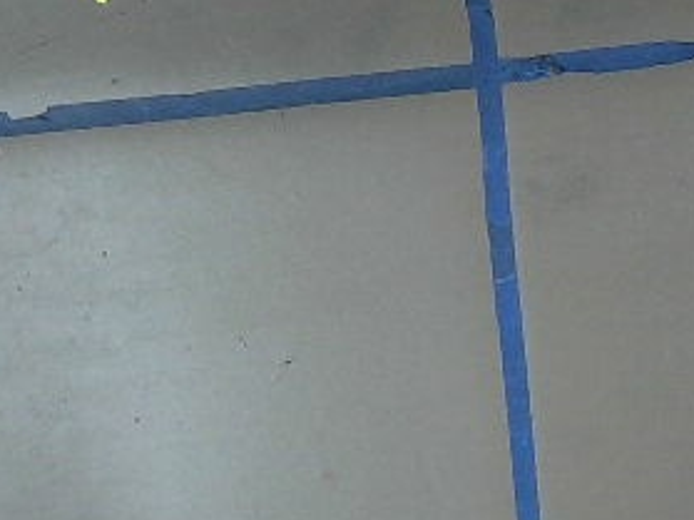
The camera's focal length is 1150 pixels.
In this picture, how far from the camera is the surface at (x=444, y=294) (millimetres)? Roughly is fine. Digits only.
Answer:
488
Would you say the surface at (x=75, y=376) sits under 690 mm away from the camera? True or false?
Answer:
True
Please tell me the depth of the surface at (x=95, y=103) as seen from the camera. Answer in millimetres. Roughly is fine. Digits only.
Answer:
483
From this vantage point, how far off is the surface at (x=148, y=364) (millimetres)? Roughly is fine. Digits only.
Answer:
504
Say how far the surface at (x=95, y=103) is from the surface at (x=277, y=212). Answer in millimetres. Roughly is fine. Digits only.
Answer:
86
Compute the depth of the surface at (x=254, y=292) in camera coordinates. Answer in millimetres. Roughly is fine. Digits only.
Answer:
494
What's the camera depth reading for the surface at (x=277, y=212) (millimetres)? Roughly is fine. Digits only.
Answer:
487
